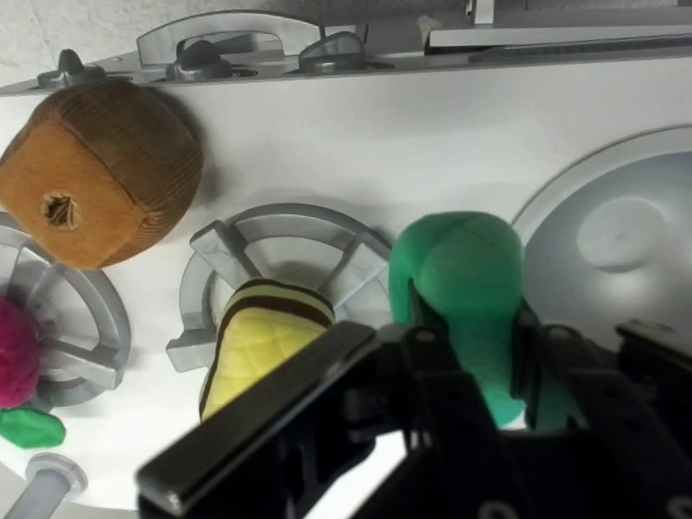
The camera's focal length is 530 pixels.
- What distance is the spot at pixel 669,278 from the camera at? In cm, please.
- Around 25.7 cm
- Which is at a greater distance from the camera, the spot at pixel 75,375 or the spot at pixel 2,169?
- The spot at pixel 75,375
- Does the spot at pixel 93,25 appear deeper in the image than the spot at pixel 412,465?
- Yes
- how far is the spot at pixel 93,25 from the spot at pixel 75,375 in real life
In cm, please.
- Around 53.6 cm
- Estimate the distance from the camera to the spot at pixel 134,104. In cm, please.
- Around 22.4 cm
